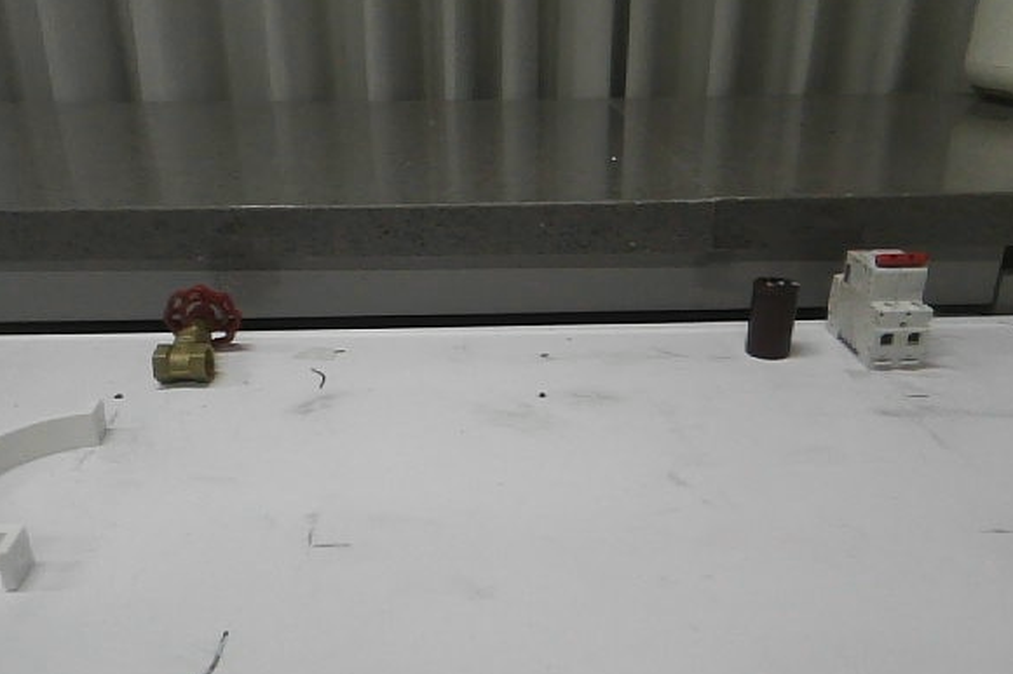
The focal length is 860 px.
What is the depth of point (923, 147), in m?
1.308
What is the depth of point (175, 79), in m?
1.205
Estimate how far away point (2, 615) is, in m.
0.358
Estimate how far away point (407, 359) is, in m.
0.607
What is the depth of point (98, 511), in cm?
43.3
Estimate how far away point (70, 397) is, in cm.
55.6
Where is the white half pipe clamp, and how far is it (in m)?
(11, 554), 0.372 m
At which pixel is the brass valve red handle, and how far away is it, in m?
(197, 312), 0.600 m
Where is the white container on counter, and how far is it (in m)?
(1010, 42), 1.012 m
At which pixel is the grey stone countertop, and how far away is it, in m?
(23, 183), 1.292 m
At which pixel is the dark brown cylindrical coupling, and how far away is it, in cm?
(771, 319), 57.8 cm
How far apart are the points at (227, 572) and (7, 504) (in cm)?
14.1
